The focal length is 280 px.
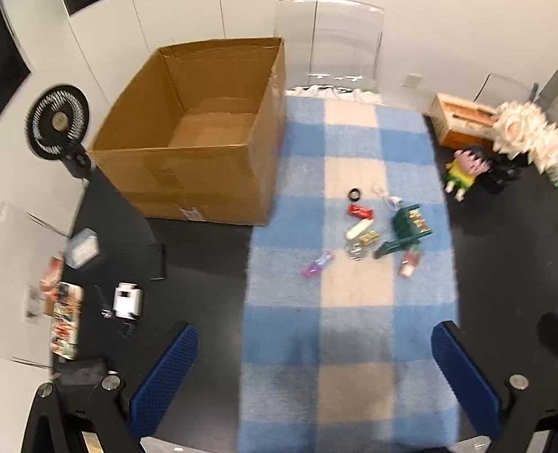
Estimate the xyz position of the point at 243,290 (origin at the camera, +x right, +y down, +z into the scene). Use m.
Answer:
(-0.062, 0.108, 0.465)

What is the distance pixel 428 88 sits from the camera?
1.26 meters

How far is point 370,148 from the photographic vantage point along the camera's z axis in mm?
576

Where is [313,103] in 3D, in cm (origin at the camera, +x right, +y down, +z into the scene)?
(7.7, -30.7, 63.9)

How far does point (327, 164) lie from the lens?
56.0cm

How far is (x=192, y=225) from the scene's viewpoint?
522mm

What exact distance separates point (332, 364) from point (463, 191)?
1.509 ft

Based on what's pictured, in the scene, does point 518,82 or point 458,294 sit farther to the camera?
point 518,82

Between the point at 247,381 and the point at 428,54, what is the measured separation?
154.6 cm

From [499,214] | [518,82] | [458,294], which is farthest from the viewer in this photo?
[518,82]

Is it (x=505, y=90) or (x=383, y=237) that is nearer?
(x=383, y=237)

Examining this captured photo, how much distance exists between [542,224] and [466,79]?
111.1 centimetres

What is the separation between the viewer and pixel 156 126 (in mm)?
531

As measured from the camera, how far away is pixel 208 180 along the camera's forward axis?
37.5 cm

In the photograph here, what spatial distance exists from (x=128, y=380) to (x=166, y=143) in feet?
2.00

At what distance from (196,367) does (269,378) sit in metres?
0.13

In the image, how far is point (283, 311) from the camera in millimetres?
445

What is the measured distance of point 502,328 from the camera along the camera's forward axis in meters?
0.40

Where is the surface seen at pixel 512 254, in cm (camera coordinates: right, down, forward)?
(52.3, 5.7, 45.8)

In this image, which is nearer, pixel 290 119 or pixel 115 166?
pixel 115 166

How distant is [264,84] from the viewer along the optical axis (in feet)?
1.77

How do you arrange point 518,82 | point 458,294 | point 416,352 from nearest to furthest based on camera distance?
point 416,352 < point 458,294 < point 518,82

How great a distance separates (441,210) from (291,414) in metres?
0.49
